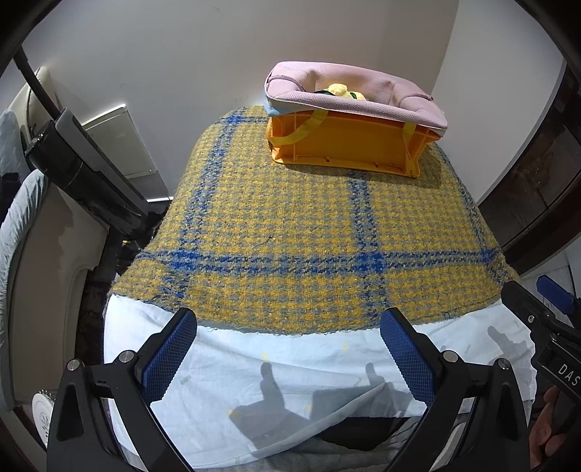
Comparing the yellow plush at pixel x=341, y=90 with the white sheet at pixel x=291, y=377, the nearer to the camera is the white sheet.
Measured point to point, the yellow plush at pixel x=341, y=90 and the white sheet at pixel x=291, y=377 are 47.1 cm apart.
Pixel x=340, y=307 appears at a camera distance of 27.4 cm.
The distance from the camera to pixel x=429, y=135 is 28.4 cm.
Along the camera's viewing axis, the plaid blanket at pixel x=291, y=232 is 32.8 cm out.
Taking depth into account, the plaid blanket at pixel x=291, y=232 and pixel x=429, y=135 are 28.9 cm apart.
Of the two, pixel x=285, y=62 and pixel x=177, y=354, the farther is pixel x=285, y=62.
